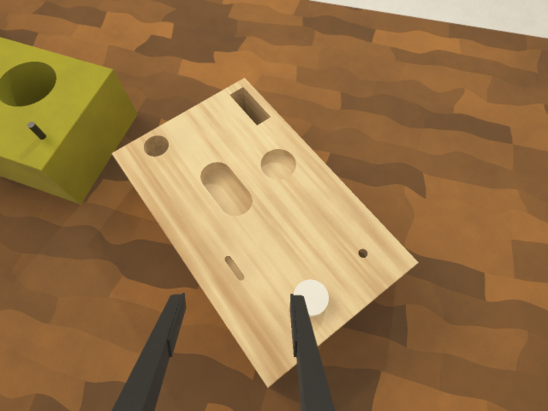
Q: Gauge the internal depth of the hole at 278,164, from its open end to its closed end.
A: 7 mm
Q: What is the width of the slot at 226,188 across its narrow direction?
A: 23 mm
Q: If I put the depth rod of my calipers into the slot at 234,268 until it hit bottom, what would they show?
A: 4 mm
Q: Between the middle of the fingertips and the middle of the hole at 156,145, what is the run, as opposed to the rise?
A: 150 mm
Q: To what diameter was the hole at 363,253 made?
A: 6 mm
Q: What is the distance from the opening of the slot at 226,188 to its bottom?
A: 11 mm
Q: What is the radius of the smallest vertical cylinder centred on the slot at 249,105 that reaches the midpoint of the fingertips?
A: 167 mm
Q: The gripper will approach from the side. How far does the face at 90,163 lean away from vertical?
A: 0°
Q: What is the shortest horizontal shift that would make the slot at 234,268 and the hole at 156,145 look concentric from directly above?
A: 113 mm
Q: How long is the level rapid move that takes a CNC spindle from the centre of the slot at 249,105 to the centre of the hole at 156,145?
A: 78 mm
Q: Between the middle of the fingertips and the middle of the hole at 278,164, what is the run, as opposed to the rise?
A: 114 mm
